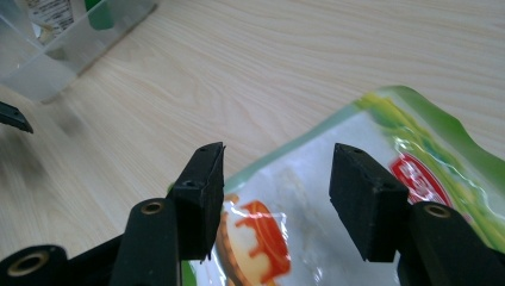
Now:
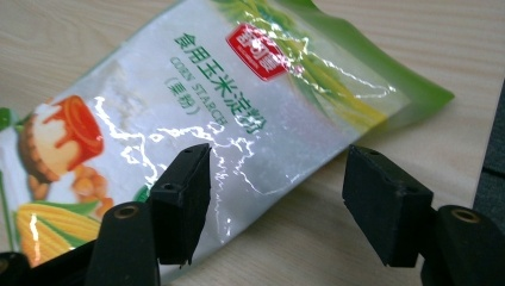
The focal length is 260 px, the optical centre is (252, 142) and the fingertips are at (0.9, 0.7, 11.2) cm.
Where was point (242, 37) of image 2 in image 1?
[405, 168]
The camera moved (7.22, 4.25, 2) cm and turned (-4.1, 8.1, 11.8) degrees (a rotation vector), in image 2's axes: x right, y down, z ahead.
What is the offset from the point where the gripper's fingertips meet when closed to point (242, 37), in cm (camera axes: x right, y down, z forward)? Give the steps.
Match in image 1: (405, 168)
Lens distortion: small
With the camera's turn undone = (405, 168) rotated by (4.1, -8.1, -11.8) degrees = (359, 122)
Disparity in x = 359 - 242 = 117 px
Pixels from centre = 359 - 252 = 107 px
Depth = (focal length × move right - pixels from centre × move ahead) / disparity = (260 × 7.22 - 107 × 2) / 117 = (1877.2 - 214) / 117 = 1663.2 / 117 = 14.2 cm
Right of the camera = (x - centre x) × depth / focal length = (242 - 252) × 14.2 / 260 = -0.5 cm
Down from the camera = (y - centre y) × depth / focal length = (37 - 142) × 14.2 / 260 = -5.7 cm
Offset = (right, down, depth) - fingertips = (-0.5, -5.7, 14.2) - (0.9, 0.7, 11.2) = (-1.4, -6.4, 3.0) cm
Would the fingertips close on that exact spot? no
